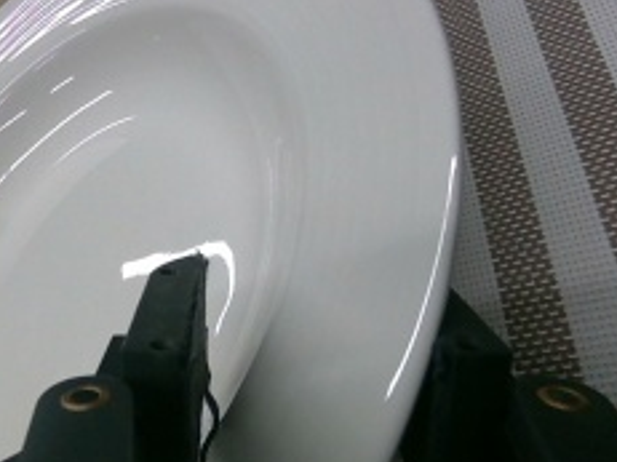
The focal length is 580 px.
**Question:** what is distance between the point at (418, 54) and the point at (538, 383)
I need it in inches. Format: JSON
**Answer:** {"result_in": 1.9}

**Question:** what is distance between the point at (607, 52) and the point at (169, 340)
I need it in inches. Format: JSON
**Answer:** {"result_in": 5.3}

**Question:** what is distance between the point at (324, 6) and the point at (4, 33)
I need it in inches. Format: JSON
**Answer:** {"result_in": 5.5}

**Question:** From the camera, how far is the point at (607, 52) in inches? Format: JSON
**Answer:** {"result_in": 6.1}

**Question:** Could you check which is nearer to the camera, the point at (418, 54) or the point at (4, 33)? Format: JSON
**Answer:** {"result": "point at (418, 54)"}

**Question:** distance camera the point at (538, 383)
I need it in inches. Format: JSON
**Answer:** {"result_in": 2.8}

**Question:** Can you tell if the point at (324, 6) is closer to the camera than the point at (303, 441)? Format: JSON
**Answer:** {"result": false}

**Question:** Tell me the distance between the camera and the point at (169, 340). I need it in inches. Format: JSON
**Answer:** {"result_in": 2.7}

